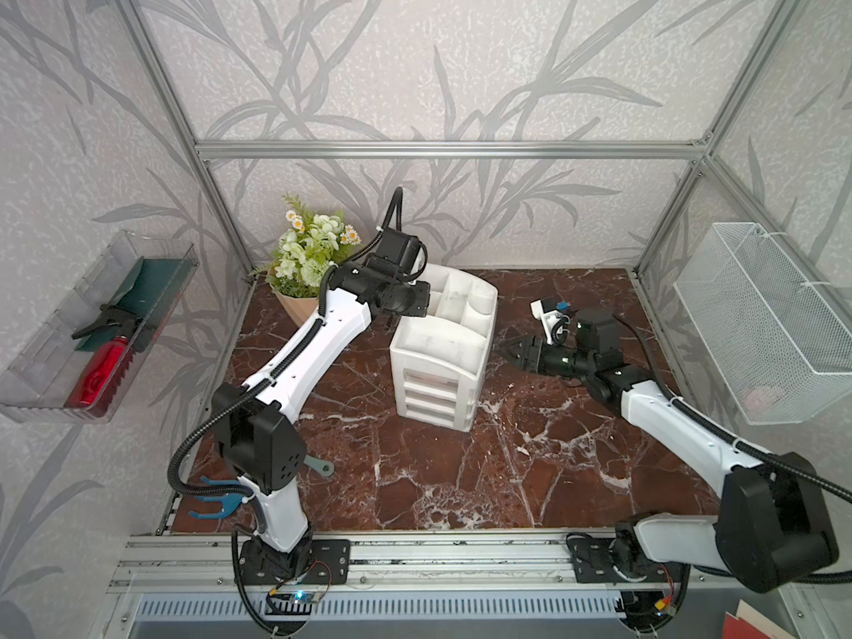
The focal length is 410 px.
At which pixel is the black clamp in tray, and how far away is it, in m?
(126, 321), 0.666 m
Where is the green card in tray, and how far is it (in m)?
(155, 283), 0.775 m
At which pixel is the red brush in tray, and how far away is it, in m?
(95, 390), 0.566 m
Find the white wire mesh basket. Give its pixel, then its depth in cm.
(793, 344), 61.9 cm
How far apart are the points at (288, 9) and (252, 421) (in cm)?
74.5
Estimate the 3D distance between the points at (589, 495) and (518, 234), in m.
0.694
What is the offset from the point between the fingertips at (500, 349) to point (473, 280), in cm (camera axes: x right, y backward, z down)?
-4.7, -4.9, -13.9
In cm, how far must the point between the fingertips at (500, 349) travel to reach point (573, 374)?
15.5
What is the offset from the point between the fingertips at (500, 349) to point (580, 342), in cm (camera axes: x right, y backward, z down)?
11.0, 13.7, -2.6
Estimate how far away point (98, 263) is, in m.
0.700
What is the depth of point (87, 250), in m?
0.691
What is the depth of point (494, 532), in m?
0.798
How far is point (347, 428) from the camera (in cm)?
91.8
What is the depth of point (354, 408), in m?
0.951
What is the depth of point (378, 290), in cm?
57.4
